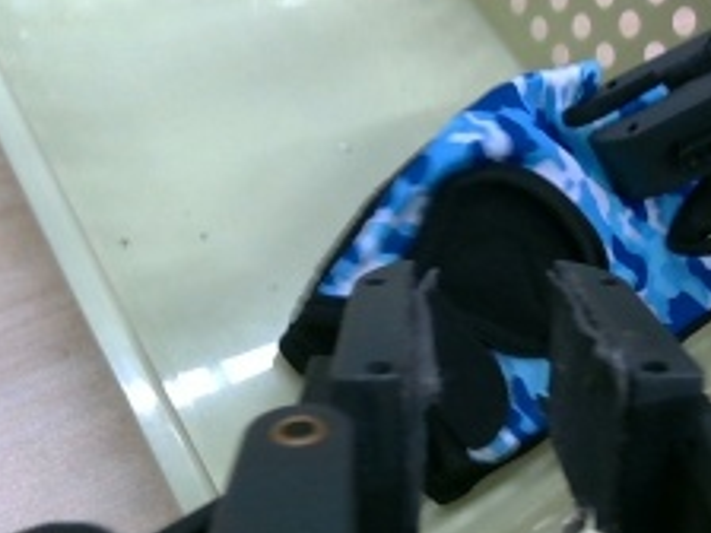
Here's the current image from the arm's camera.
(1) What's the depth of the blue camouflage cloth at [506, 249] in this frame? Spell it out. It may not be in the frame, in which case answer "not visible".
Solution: Eighteen centimetres.
